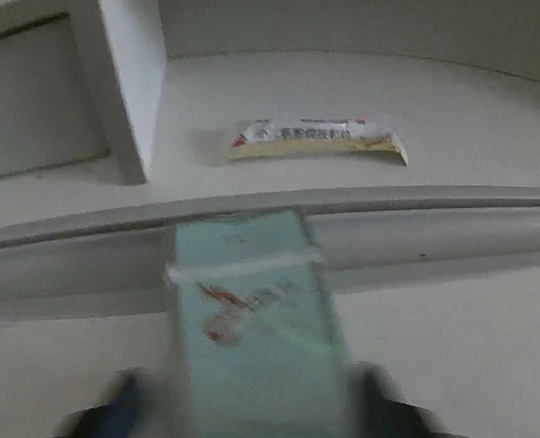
(1) Range to the spot at (536, 309)?
Solution: about 13.1 centimetres
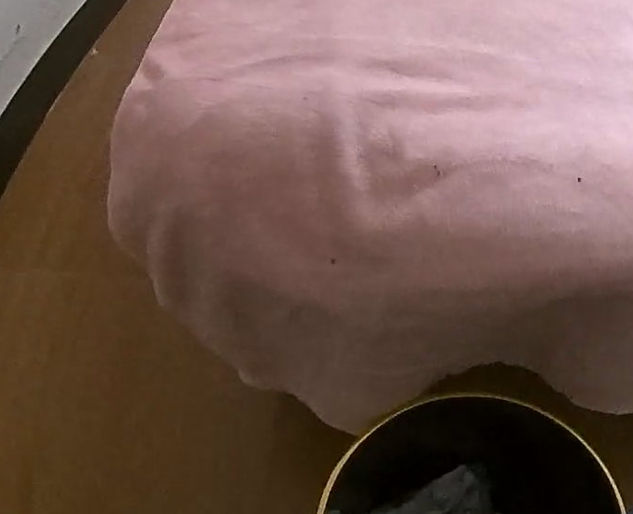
(2) Range to the spot at (312, 283)?
Solution: about 35.9 centimetres
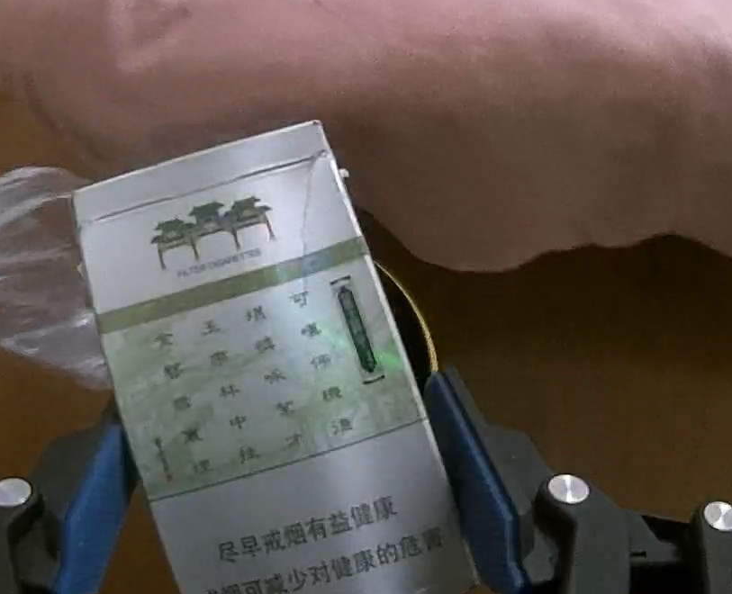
(3) Range to the spot at (391, 375)?
Solution: about 10.1 centimetres
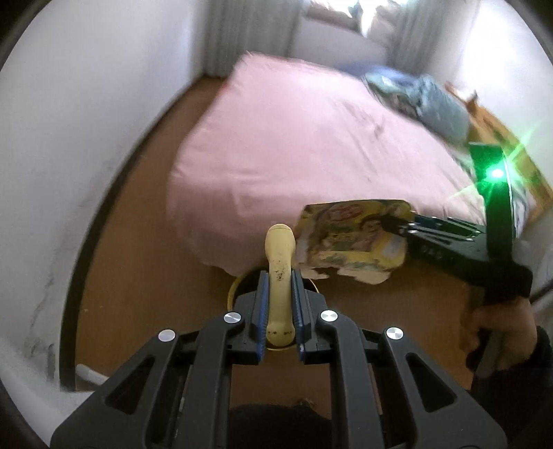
(4) Range to the spot at (232, 128)?
Solution: about 64.7 centimetres
